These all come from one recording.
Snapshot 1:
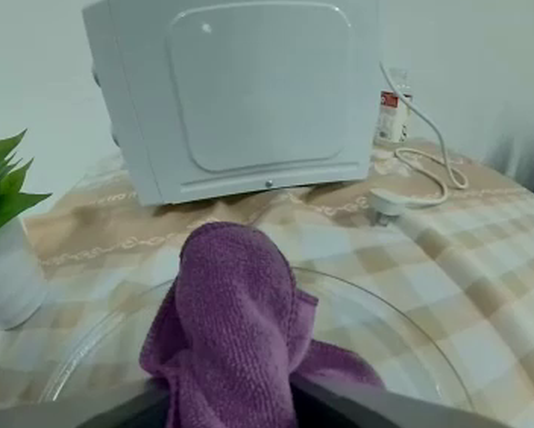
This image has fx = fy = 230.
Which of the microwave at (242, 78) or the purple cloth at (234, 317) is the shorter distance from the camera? The purple cloth.
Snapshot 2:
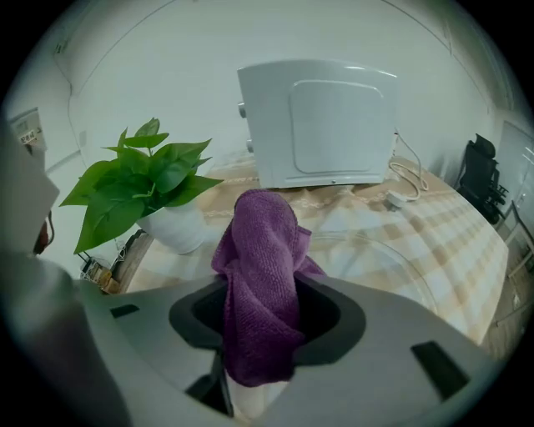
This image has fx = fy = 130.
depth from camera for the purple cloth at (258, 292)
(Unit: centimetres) About 7.1cm.
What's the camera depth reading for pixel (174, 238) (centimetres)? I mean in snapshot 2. About 15.5cm.
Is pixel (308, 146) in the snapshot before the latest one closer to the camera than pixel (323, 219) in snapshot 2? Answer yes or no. No.
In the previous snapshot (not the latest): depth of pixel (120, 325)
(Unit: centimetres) About 13.4cm.
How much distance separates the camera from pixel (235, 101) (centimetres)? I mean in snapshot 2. About 62.1cm.
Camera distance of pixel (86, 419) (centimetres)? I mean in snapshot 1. About 3.6cm.
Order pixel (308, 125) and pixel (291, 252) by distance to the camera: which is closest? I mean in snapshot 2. Pixel (291, 252).
